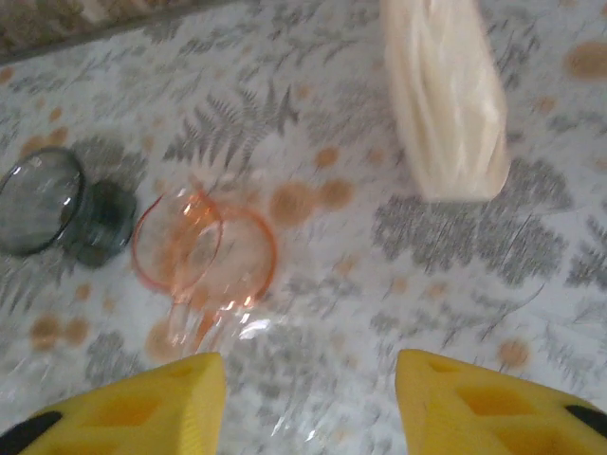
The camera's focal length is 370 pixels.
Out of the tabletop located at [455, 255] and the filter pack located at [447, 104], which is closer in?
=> the filter pack
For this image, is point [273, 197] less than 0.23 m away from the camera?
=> no
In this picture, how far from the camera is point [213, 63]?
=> 0.426 m
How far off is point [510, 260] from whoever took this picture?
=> 0.282 m
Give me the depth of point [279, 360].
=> 0.308 m
